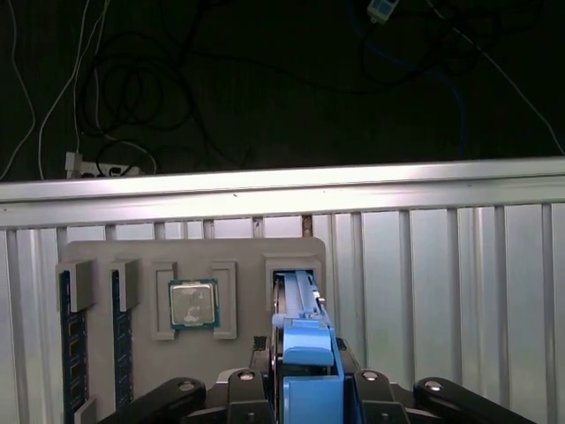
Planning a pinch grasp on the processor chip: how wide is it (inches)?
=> approx. 1.4 inches
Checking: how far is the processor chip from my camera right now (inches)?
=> approx. 10.4 inches
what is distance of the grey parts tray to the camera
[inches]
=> approx. 10.9 inches
